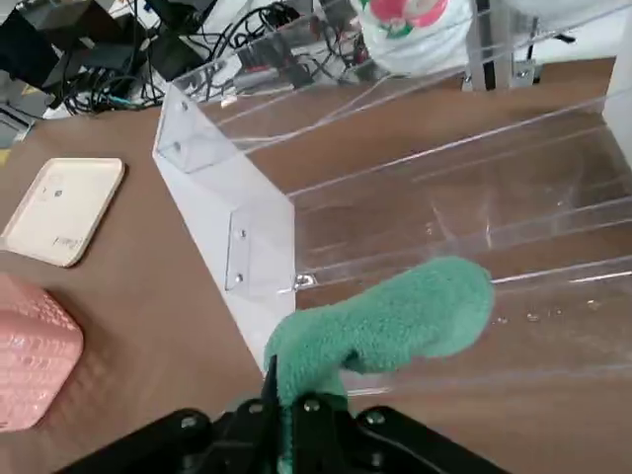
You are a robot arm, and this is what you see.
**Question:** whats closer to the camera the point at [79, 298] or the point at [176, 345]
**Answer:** The point at [176, 345].

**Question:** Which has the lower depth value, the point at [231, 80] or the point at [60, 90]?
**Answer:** The point at [231, 80], I think.

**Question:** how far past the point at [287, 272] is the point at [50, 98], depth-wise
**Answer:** by 59.3 cm

